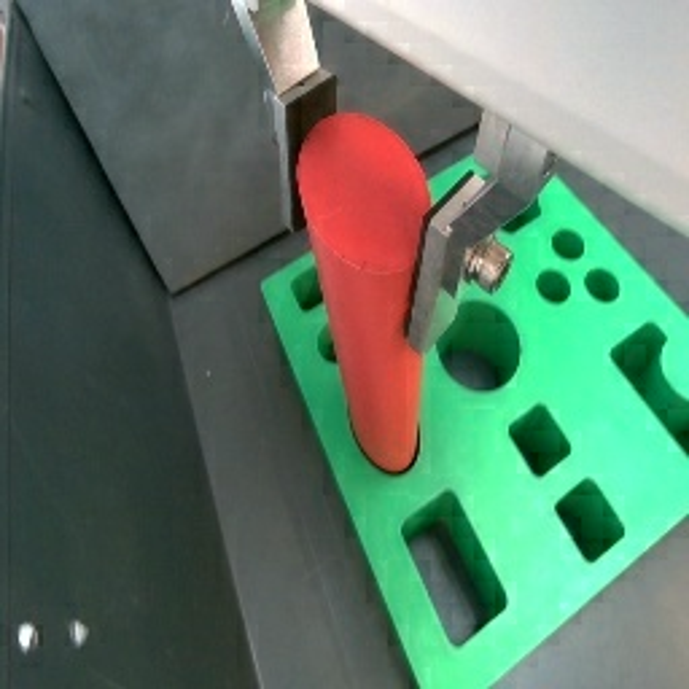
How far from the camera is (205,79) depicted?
34.3 centimetres

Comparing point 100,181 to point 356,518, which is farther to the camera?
point 100,181

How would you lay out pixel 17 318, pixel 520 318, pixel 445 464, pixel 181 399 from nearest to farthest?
pixel 17 318 < pixel 445 464 < pixel 520 318 < pixel 181 399

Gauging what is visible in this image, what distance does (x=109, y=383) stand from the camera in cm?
24.7

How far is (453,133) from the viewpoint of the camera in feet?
1.339

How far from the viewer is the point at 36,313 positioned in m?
0.214

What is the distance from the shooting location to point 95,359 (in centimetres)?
24.4

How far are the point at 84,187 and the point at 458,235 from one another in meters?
0.318

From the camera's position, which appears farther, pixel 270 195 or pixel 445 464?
pixel 270 195

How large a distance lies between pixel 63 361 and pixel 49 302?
29 millimetres

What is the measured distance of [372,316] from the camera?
13.3 centimetres

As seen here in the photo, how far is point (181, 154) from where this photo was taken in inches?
13.80

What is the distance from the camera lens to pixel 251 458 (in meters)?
0.307

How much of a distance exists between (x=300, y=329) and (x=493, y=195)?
0.653 feet

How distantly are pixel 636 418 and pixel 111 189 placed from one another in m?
0.413

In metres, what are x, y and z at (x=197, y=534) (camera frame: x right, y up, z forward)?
(-0.087, -0.088, 0.263)

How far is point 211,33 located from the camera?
0.337m

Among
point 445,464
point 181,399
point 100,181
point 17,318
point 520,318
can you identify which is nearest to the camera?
point 17,318

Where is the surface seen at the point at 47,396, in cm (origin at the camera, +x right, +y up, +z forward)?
(-13.7, -1.8, 19.8)

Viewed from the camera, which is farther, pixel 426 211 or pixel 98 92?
pixel 98 92

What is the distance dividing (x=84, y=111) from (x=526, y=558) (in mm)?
385

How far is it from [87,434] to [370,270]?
6.78 inches

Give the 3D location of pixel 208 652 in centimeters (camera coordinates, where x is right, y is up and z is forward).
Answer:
(-6.9, -12.3, 22.4)
